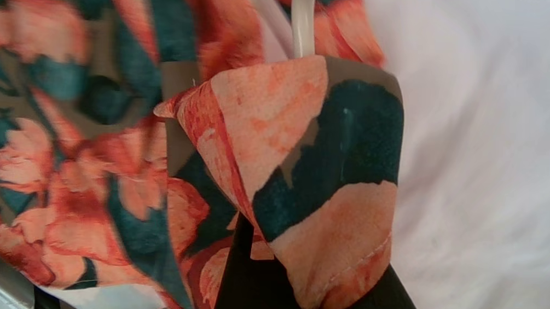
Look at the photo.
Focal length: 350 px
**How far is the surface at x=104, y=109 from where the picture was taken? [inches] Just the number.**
9.1

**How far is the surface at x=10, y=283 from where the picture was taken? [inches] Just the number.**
13.5

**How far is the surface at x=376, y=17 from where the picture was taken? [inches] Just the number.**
6.9

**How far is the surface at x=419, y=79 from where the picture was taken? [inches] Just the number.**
7.0

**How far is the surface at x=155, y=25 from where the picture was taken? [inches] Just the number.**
8.1

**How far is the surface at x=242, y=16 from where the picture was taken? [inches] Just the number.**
7.6

